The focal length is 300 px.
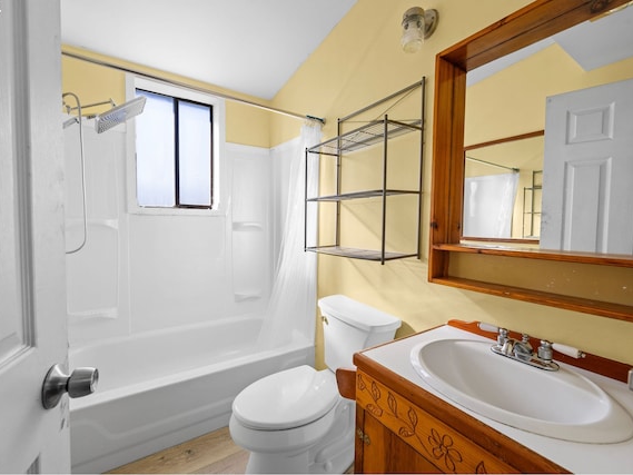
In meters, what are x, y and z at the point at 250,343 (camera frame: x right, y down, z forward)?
(-0.58, 0.93, 2.61)

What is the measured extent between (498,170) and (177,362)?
2.47 m

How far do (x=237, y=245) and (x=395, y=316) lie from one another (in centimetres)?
158

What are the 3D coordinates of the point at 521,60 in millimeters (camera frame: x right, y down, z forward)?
(703, -610, 1062)

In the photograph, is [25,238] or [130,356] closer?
[25,238]

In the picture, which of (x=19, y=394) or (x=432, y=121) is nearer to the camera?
(x=19, y=394)

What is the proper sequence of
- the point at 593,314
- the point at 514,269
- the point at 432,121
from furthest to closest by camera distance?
the point at 432,121, the point at 514,269, the point at 593,314

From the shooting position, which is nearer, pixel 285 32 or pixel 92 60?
pixel 92 60

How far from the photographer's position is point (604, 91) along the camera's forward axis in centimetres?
86

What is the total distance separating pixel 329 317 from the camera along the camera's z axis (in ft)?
5.19

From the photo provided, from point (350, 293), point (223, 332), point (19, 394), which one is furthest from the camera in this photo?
point (223, 332)

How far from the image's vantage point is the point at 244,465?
1.53 meters

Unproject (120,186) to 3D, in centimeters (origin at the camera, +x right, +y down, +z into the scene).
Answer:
(-139, -36, 208)

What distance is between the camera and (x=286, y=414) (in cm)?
124

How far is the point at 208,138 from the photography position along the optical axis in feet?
8.48

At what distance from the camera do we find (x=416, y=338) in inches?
44.4

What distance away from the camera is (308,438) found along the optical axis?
1221 mm

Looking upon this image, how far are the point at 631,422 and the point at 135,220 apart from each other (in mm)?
2563

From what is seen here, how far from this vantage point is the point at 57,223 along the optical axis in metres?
0.53

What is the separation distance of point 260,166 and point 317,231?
1.00 metres

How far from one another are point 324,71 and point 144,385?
84.8 inches

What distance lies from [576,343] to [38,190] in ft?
4.58

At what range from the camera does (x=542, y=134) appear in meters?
0.99
